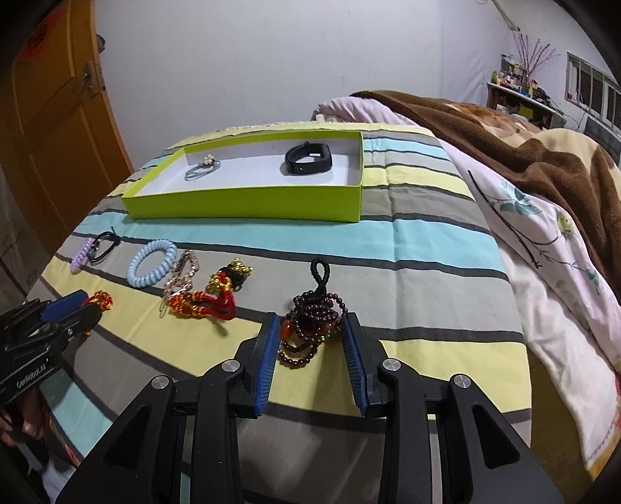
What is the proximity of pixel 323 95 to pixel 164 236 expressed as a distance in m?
1.346

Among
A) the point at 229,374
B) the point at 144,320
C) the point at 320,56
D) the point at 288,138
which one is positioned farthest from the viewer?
the point at 320,56

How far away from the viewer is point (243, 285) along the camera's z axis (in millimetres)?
158

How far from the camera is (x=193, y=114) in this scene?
1015mm

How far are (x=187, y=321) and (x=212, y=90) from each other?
4.322 feet

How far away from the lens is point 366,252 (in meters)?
0.168

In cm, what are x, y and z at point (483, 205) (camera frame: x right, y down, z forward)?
(29.0, -9.1, 31.2)

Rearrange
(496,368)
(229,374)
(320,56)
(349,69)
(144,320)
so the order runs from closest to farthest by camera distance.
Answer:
(229,374) < (496,368) < (144,320) < (320,56) < (349,69)

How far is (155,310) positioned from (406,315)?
0.173 metres

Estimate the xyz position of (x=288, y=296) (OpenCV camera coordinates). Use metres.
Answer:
(-0.013, 0.023, 0.149)

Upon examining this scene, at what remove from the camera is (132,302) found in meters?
0.154

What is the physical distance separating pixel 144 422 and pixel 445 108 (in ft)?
2.662

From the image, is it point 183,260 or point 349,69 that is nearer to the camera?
point 183,260

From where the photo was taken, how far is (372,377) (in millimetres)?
73

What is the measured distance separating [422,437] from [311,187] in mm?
166

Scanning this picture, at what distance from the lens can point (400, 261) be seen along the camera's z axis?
0.158 m

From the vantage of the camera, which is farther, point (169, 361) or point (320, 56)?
point (320, 56)

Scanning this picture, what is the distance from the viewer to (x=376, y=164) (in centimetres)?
26.2

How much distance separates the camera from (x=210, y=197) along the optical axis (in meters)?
0.196

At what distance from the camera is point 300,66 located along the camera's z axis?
39.05 inches

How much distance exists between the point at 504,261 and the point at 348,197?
30.0 centimetres

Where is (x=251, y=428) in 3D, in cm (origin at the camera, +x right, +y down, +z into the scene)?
(-2.8, 8.3, 9.4)
